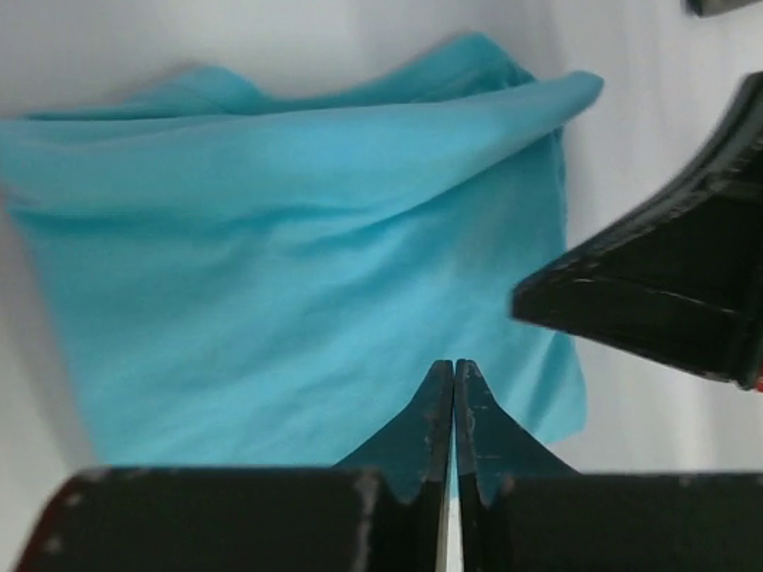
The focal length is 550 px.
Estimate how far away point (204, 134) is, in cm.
19.0
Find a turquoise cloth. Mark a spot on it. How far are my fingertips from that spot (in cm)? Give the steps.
Where the fingertips would meet: at (449, 368), depth ≈ 14.9 cm
Turquoise cloth: at (262, 262), depth ≈ 21.5 cm
Forward = object depth - fingertip depth = 21.5 - 14.9 = 6.6 cm
Right of the fingertips ≈ -7.3 cm
Down from the fingertips ≈ -3.3 cm
Straight-line distance = sqrt(forward^2 + right^2 + down^2) = sqrt(6.6^2 + (-7.3)^2 + (-3.3)^2) = 10.4 cm
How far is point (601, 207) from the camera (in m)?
0.330
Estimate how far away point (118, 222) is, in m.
0.192
